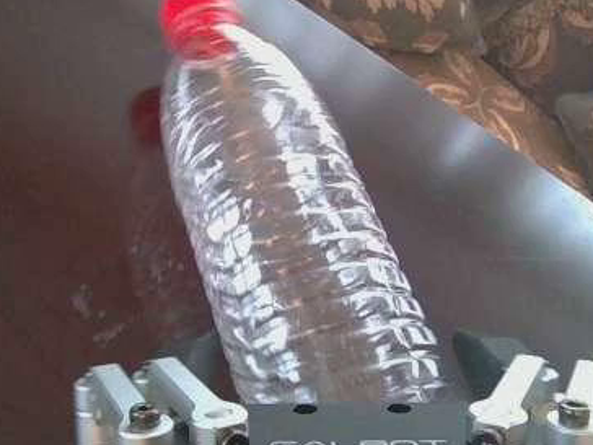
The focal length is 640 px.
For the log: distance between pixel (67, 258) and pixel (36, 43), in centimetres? 10.6cm
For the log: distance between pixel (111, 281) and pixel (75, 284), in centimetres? 1.2cm
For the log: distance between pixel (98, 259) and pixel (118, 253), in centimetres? 0.8cm
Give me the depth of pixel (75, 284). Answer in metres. 0.217m
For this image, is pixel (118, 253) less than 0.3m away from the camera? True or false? True
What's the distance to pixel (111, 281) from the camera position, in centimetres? 22.4cm
